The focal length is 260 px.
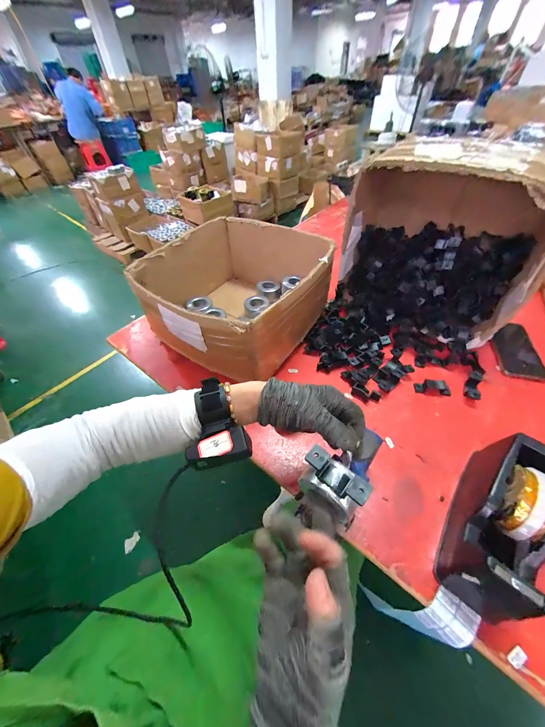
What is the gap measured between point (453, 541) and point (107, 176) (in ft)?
9.622

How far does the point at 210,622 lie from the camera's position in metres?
0.379

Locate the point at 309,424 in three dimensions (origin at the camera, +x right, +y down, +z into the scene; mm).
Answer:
(40, 65, 279)

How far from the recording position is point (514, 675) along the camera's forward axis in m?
0.264

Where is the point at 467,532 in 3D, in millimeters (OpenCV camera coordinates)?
(232, 201, 308)

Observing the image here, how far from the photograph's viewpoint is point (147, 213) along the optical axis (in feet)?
7.755

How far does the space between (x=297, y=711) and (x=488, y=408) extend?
500 millimetres

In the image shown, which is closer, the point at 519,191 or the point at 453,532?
the point at 453,532

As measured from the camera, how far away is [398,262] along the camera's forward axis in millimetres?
602

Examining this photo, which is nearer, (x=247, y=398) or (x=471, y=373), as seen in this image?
(x=247, y=398)

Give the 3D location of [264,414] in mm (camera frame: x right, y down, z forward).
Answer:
(-10, 60, 306)

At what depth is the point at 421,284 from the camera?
0.577m

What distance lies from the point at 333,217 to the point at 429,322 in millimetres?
694

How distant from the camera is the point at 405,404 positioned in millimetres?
482

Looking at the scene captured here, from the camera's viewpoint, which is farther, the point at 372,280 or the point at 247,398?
the point at 372,280

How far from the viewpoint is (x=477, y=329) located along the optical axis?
1.758 ft

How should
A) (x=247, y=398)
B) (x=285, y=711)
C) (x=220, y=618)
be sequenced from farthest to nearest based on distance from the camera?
(x=220, y=618) > (x=247, y=398) > (x=285, y=711)

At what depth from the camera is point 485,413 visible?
0.460m

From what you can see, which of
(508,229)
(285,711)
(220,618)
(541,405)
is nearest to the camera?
(285,711)

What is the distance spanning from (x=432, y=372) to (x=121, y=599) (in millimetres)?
674

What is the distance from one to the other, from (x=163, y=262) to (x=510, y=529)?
703 mm

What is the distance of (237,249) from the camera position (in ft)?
2.292

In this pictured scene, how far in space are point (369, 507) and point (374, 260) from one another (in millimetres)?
533
